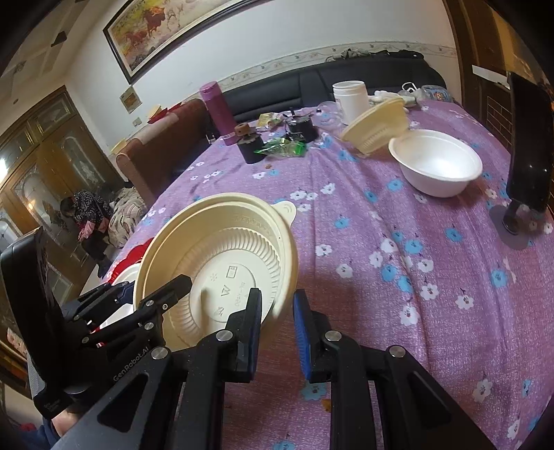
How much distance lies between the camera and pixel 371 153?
13.43 inches

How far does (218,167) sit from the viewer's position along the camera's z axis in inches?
21.21

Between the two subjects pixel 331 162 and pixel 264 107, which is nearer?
pixel 331 162

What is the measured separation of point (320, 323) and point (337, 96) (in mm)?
525

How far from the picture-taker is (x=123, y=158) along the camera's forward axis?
3.592ft

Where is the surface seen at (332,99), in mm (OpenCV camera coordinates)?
(399, -938, 1174)

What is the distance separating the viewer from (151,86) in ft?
5.131

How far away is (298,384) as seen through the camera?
160mm

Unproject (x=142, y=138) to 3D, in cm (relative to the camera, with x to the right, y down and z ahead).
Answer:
(-91.7, -69.9, 116.4)

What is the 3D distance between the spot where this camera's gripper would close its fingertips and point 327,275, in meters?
0.116

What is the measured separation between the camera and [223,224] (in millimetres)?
200

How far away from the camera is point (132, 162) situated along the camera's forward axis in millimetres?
1123

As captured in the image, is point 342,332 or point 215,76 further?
point 215,76

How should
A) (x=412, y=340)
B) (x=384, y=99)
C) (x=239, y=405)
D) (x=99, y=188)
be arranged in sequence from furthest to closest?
(x=99, y=188) → (x=384, y=99) → (x=239, y=405) → (x=412, y=340)

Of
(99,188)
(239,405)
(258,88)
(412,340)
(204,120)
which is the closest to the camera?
(412,340)

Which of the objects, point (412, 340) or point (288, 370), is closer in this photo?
point (412, 340)

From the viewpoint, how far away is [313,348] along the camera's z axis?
0.234 feet

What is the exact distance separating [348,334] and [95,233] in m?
2.652

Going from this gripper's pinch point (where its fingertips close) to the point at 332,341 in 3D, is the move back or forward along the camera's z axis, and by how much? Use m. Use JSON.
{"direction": "back", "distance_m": 0.055}

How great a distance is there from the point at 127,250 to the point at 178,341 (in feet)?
1.265

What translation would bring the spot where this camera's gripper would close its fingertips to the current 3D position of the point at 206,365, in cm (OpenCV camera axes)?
(-2.3, 0.6, -6.9)

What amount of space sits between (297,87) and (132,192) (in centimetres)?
212.7

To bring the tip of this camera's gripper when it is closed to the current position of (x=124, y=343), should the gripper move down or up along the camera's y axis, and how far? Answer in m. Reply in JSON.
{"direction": "down", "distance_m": 0.028}

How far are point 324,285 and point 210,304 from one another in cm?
12.1

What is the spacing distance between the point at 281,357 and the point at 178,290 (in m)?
0.115

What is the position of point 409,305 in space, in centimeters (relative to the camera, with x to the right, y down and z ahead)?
(11.5, 5.6, 14.7)

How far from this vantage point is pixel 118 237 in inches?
77.36
